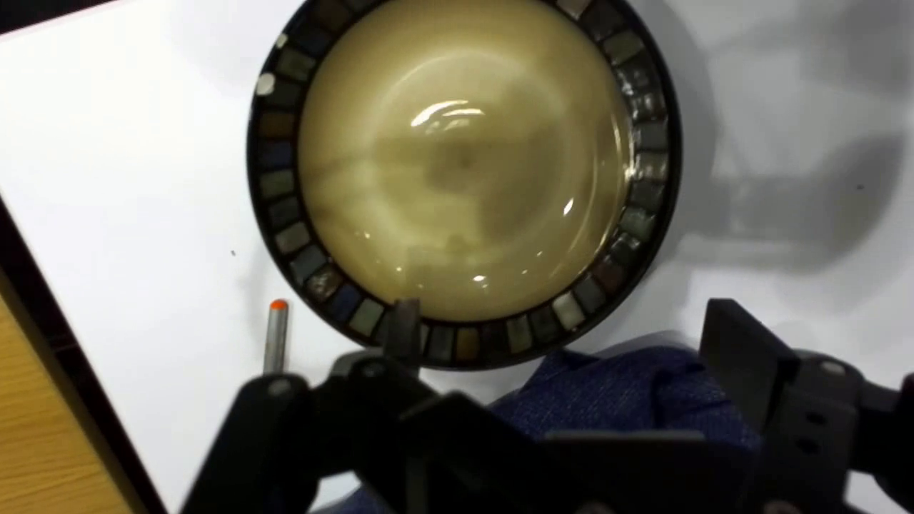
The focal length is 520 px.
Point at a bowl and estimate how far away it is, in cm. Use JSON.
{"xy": [465, 150], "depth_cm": 28.8}
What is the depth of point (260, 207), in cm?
25.0
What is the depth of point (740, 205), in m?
0.309
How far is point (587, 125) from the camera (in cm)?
27.3
